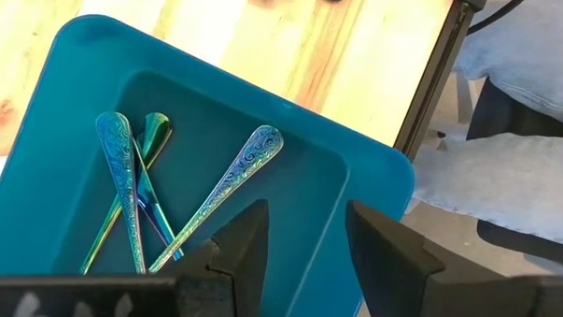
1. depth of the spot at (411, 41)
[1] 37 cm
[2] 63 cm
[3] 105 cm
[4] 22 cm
4
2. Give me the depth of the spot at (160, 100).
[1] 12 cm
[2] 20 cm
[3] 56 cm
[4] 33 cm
2
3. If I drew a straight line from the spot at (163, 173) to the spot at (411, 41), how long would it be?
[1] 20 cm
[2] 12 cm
1
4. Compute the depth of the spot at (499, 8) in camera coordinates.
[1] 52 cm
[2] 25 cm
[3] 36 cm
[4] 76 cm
2
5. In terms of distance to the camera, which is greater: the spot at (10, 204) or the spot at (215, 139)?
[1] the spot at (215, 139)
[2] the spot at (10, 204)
1
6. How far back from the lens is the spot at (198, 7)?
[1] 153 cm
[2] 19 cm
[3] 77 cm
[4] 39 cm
2
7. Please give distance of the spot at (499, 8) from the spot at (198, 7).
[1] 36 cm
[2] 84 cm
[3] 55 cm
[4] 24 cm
4
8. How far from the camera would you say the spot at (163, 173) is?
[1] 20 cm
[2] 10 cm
1
